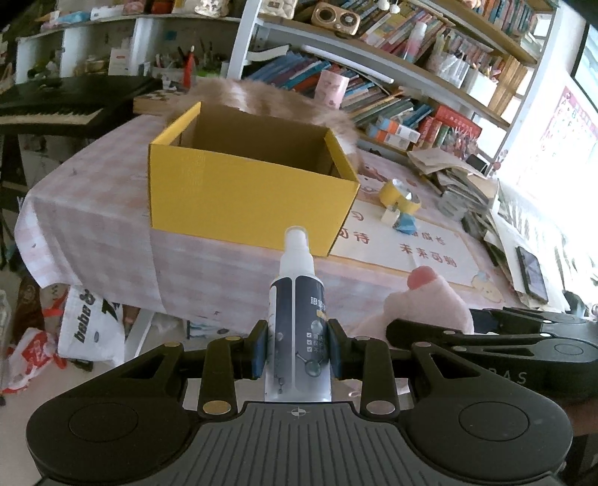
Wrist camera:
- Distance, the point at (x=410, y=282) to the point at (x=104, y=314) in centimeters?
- I'd say 95.1cm.
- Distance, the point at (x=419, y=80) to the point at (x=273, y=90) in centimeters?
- I'd say 58.5cm.
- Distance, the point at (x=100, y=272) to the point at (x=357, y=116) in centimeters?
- I'd say 84.4cm.
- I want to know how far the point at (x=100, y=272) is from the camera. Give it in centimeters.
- Roughly 38.5cm from the viewpoint.
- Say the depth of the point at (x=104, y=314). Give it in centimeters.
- Estimated at 75.9cm.
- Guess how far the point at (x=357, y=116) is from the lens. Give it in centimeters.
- Roughly 82.1cm from the viewpoint.
